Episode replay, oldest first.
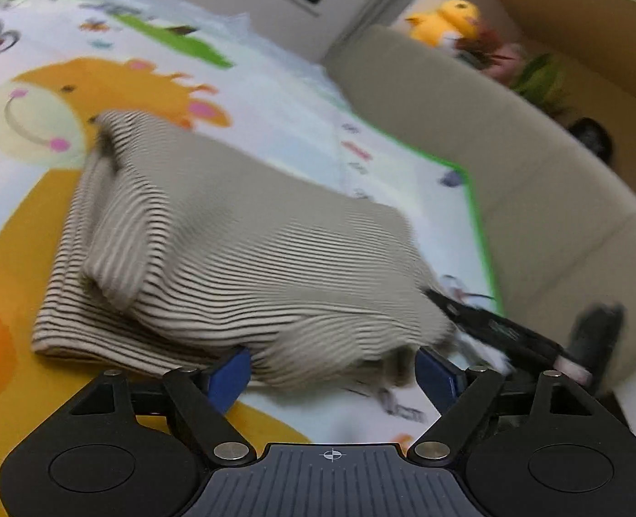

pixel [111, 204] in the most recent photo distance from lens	0.127 metres
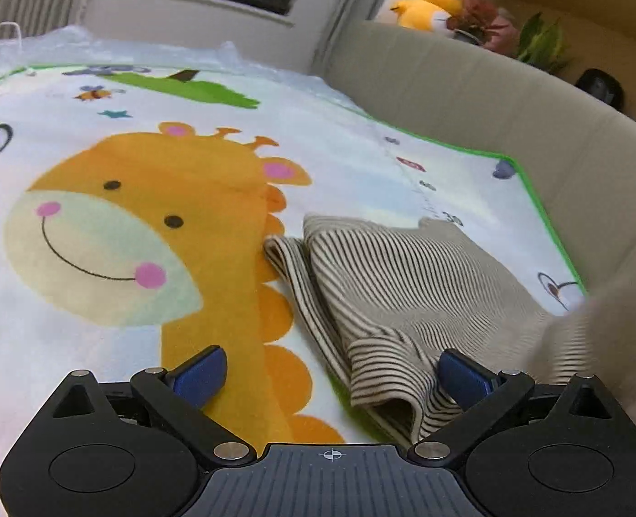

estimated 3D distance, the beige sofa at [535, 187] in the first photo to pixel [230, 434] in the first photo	0.626 metres
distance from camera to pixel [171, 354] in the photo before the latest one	0.132 metres
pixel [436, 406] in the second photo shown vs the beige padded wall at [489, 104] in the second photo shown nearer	pixel [436, 406] in the second photo shown
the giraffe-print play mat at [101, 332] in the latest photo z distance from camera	0.129 metres
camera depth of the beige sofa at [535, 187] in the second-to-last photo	0.511 metres
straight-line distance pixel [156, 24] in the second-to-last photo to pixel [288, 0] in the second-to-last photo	1.609 metres
